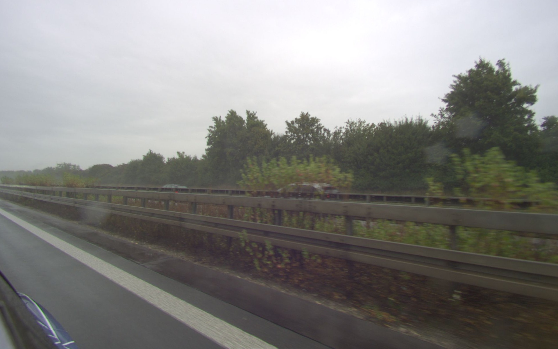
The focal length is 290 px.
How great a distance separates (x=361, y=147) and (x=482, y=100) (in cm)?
1073

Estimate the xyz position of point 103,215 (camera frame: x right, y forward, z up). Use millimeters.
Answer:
(-5875, 9940, -1393)

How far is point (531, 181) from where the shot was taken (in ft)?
9.72

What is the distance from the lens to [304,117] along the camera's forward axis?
3534 cm

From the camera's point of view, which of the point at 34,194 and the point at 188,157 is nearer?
the point at 34,194

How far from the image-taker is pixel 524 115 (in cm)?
2173

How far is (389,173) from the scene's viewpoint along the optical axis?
27.3 m

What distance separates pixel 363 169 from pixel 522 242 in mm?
27535

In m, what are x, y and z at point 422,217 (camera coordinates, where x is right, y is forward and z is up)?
(1.71, 3.35, -0.49)

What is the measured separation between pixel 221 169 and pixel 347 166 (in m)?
21.0

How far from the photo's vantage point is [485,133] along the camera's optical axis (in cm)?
2327

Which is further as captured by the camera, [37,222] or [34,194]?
[34,194]

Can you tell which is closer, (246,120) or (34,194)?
(34,194)

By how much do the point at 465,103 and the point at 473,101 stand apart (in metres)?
0.65

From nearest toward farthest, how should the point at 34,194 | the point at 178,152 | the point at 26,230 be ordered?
1. the point at 26,230
2. the point at 34,194
3. the point at 178,152

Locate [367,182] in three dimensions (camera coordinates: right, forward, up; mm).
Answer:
(9228, 28959, -884)

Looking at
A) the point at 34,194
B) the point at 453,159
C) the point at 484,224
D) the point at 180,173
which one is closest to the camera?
the point at 484,224

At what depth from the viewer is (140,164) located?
2630 inches

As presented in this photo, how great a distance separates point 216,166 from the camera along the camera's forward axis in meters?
45.1

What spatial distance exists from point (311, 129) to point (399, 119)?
9.76 metres

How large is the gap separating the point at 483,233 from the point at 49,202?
678 inches

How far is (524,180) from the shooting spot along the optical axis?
9.93ft

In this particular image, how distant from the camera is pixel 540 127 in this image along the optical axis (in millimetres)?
21220
